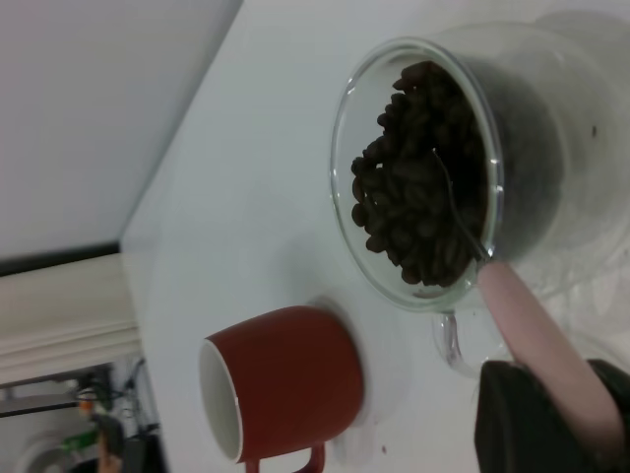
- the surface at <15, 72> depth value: 19.4 inches
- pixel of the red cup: <286, 385>
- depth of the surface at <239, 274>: 21.3 inches
